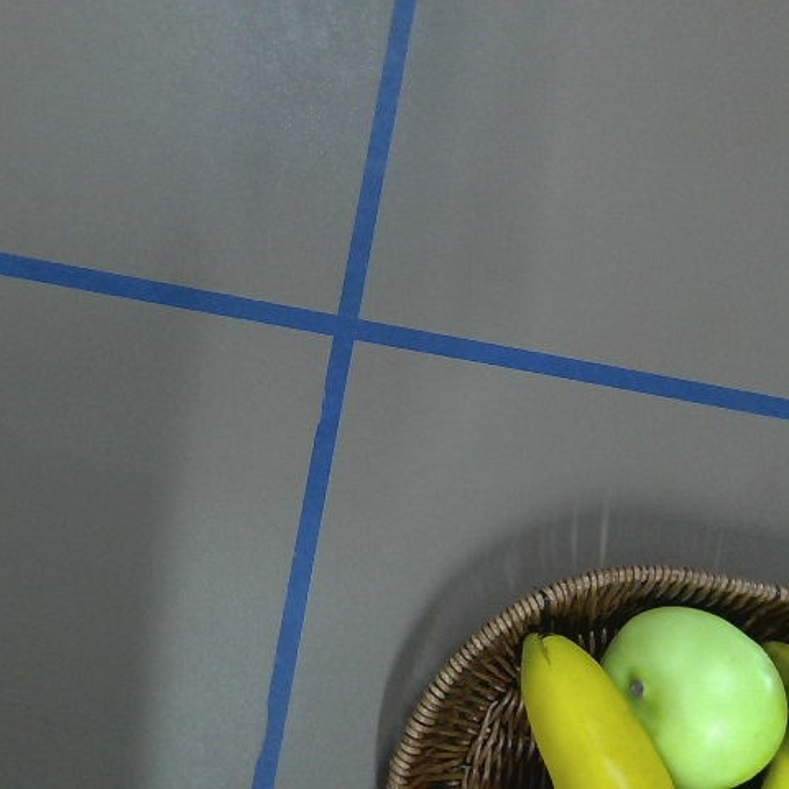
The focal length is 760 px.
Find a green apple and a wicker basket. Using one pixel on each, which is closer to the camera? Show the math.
Green apple: pixel (699, 682), depth ≈ 29.6 cm
Wicker basket: pixel (466, 735), depth ≈ 34.8 cm
Depths: 29.6 < 34.8
Answer: green apple
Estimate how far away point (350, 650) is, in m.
0.358
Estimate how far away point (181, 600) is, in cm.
35.3
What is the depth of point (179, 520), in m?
0.353
